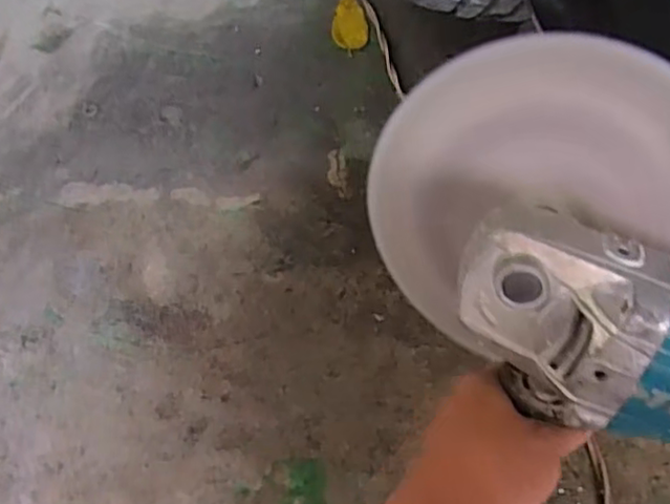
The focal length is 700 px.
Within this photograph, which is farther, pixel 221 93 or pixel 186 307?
pixel 221 93

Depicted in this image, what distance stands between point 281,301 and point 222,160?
0.182m

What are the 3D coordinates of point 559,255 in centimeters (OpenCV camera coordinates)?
(11.5, 0.2, 36.0)

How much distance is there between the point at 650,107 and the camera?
1.294 feet

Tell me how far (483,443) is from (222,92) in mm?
561

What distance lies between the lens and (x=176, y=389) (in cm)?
60.6

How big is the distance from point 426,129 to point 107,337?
1.160 ft

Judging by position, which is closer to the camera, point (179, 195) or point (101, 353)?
point (101, 353)

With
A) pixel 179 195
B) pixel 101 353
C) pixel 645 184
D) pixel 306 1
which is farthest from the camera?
pixel 306 1

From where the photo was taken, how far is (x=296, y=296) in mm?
662

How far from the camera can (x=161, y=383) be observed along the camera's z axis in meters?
0.609

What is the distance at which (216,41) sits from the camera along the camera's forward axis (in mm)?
845

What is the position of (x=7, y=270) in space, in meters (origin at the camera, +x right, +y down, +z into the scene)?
(-0.309, 0.017, 0.655)

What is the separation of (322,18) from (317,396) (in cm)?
50.1

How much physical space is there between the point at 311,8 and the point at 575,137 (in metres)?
0.556

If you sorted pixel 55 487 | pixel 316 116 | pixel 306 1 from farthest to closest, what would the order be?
pixel 306 1
pixel 316 116
pixel 55 487

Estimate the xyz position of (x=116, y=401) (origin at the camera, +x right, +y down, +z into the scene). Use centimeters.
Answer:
(-18.7, 12.8, 59.7)

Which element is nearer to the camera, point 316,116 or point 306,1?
point 316,116

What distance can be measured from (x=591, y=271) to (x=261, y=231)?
1.318ft

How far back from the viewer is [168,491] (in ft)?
1.838

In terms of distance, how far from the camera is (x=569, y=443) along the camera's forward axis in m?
0.388

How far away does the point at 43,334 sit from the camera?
2.045 ft

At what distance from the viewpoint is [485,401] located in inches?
15.41
